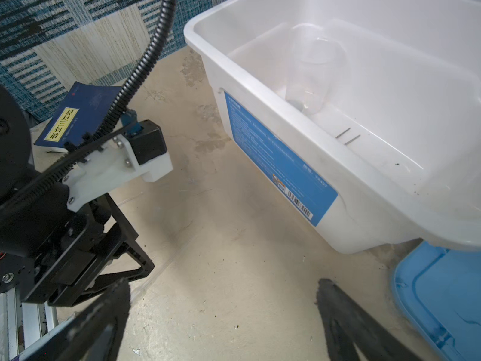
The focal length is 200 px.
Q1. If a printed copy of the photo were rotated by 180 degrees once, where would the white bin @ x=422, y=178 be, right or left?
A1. left

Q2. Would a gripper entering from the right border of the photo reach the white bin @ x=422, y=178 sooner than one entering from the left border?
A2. yes

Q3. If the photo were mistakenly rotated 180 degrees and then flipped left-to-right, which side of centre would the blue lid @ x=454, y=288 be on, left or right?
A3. right

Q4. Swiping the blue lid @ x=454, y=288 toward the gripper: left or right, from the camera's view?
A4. left

